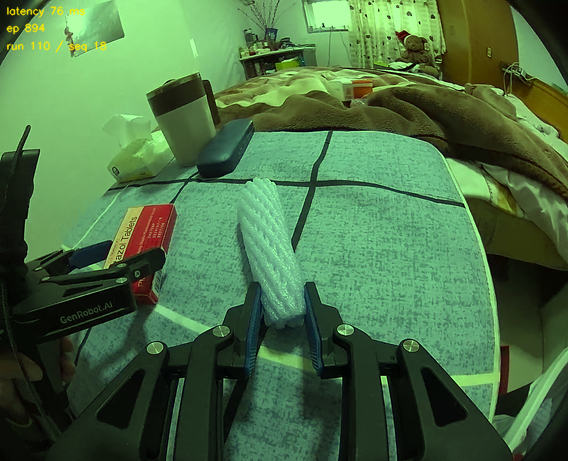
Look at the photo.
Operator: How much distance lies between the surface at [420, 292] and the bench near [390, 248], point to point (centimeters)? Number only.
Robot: 3.9
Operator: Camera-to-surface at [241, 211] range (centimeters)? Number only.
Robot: 15.1
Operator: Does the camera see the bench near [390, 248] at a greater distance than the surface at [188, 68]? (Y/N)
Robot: N
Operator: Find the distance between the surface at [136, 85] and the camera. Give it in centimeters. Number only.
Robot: 93.3
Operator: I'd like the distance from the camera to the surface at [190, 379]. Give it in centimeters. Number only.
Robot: 5.1
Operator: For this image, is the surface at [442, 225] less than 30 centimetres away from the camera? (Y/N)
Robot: Y
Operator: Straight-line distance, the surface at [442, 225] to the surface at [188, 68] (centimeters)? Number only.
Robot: 190.9
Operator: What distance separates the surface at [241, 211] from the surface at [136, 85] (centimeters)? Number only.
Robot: 151.5
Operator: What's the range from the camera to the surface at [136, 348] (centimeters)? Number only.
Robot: 12.0
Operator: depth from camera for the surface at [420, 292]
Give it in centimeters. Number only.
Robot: 11.3
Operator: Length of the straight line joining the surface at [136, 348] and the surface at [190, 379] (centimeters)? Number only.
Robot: 11.3
